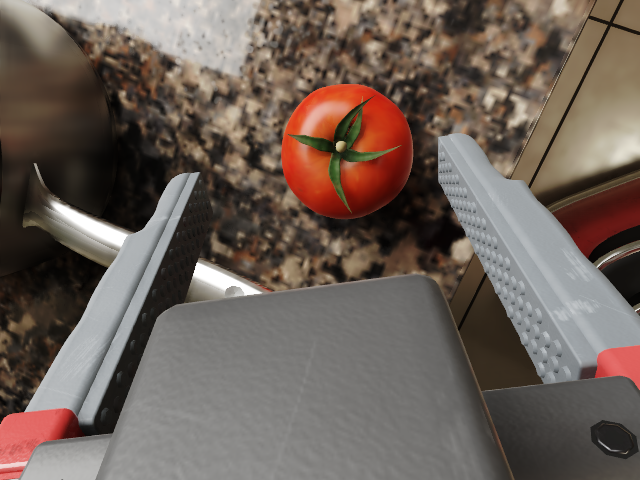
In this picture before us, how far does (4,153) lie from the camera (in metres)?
0.215

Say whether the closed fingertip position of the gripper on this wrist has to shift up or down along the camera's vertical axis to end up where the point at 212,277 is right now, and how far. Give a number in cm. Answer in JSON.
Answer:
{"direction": "down", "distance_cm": 3.8}

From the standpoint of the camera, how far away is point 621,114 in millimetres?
1022

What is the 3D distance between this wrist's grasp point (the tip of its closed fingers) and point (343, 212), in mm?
62

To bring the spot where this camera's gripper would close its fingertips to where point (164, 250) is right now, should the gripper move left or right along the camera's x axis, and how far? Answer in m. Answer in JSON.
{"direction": "left", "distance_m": 0.041}

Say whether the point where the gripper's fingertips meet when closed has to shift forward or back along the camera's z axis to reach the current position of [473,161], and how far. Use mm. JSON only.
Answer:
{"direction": "back", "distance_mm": 27}

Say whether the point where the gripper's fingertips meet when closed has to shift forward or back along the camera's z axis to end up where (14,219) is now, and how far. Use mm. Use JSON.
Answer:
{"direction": "forward", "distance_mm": 65}

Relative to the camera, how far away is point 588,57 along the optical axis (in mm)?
1014

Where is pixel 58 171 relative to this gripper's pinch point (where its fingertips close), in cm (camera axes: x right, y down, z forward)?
(-13.6, -1.3, 8.1)

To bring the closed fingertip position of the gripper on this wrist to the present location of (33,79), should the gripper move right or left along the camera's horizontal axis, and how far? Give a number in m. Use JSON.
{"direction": "left", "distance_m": 0.140}

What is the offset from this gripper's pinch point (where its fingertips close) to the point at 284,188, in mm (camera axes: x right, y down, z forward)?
(-21, -8, 110)

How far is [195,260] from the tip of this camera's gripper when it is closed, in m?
0.053

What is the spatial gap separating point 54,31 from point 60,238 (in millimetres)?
130

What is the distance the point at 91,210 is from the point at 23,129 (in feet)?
0.240

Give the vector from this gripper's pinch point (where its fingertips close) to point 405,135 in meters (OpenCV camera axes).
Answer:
(0.039, -0.026, 0.052)

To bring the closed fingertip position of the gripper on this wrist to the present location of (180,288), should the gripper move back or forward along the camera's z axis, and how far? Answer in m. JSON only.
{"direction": "back", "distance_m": 0.036}

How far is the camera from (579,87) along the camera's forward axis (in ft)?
3.380

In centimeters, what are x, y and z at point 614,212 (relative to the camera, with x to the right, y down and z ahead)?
(53.7, -5.0, 87.2)

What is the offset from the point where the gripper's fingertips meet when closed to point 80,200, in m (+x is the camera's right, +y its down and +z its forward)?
(-0.137, 0.000, 0.106)
